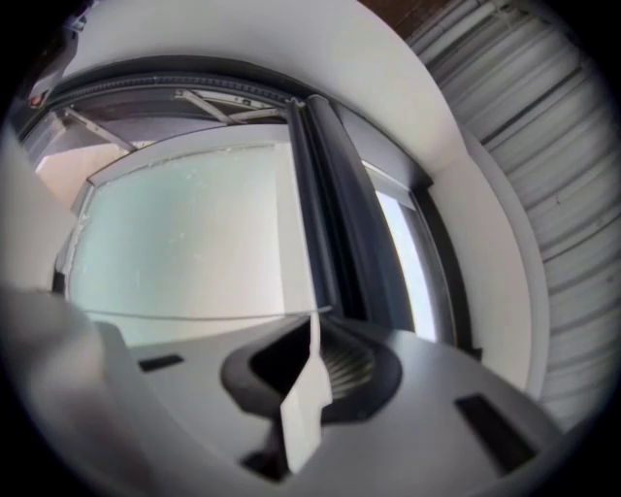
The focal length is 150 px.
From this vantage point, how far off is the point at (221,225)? 23.4 cm.
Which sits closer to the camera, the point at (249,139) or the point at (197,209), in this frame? The point at (197,209).
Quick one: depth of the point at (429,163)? 54.3 cm.
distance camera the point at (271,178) 28.9 cm.
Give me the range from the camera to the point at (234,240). 22.8 cm.
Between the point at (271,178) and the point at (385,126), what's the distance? 42.9 cm.
